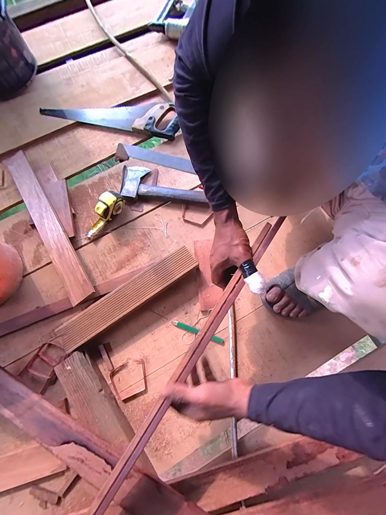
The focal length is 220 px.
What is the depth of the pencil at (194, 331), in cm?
54.6
